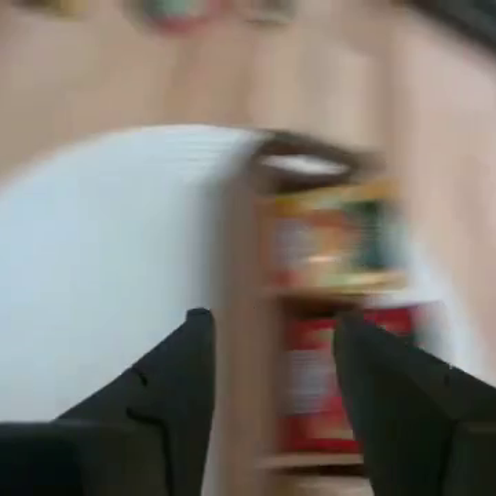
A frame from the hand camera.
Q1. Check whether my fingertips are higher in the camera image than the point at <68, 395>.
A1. Yes.

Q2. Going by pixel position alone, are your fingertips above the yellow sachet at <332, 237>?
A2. No.

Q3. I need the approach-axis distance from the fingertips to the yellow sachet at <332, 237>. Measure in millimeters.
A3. I'd say 129 millimeters.

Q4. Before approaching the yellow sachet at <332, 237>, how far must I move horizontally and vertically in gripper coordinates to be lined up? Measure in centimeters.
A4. The gripper should go 4.2 centimeters to the right and 2.2 centimeters down.

